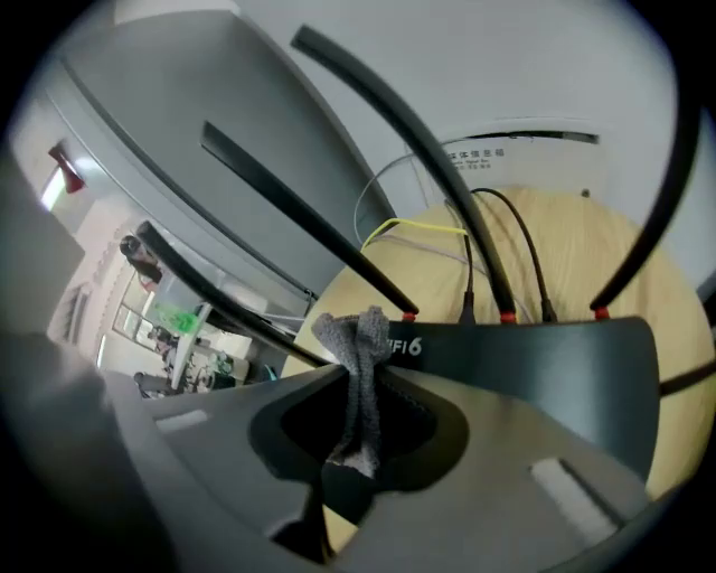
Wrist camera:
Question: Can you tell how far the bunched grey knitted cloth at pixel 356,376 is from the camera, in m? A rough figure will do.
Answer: Approximately 0.09 m

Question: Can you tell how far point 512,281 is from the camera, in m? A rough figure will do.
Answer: Approximately 0.14 m

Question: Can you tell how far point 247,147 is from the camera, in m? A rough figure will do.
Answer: Approximately 0.23 m

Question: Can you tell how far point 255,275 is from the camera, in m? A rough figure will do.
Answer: Approximately 0.25 m

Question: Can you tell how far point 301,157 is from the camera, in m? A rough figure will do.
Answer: Approximately 0.33 m

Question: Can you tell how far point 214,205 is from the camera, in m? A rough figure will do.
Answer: Approximately 0.20 m

